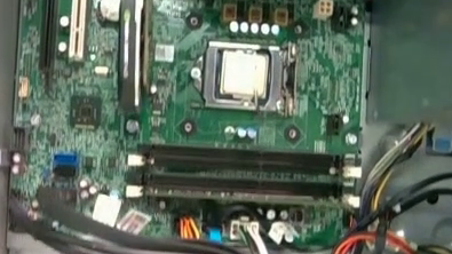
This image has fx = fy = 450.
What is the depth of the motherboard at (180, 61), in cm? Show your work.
True size ≈ 24.2 cm
Edge pixels: (19, 53), (361, 72)
Size in the image = sqrt((361 - 19)^2 + (72 - 53)^2) = 343 px
Distance from the camera = focal length * true size / size in the image = 450 * 24.2 / 343 = 31.7 cm
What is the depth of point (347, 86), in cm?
32.6
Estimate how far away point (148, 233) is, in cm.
31.2
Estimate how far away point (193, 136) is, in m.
0.318
